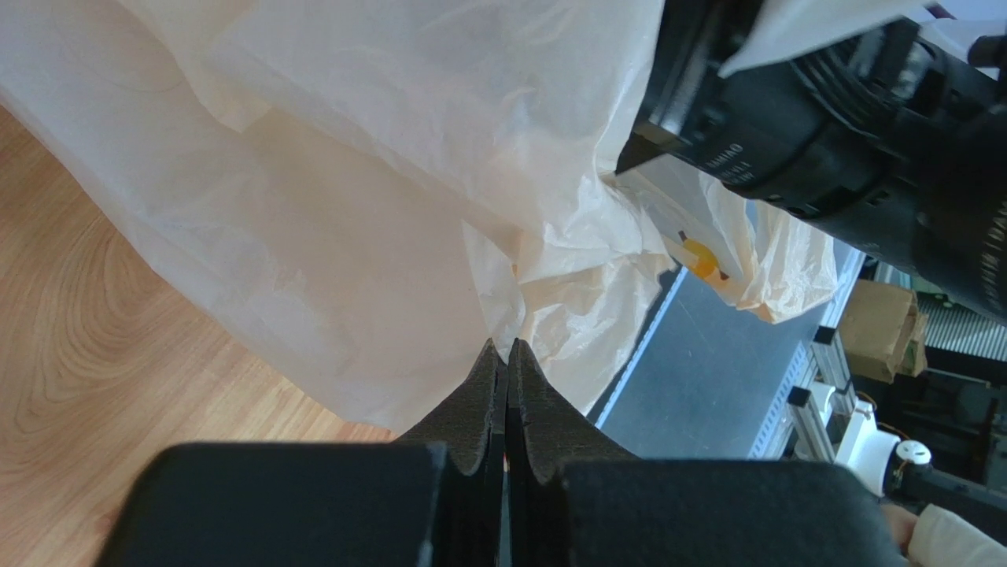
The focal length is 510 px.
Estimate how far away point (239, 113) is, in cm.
20.7
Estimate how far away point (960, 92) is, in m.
0.134
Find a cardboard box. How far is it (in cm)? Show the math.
Location: (883, 325)
Opposite edges: (882, 283), (882, 381)
Apparent span = 381 - 283 = 98 px
Real span ~ 59.5 cm
Distance = focal length * real span / apparent span = 510 * 59.5 / 98 = 309.6 cm
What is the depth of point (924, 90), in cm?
13.7
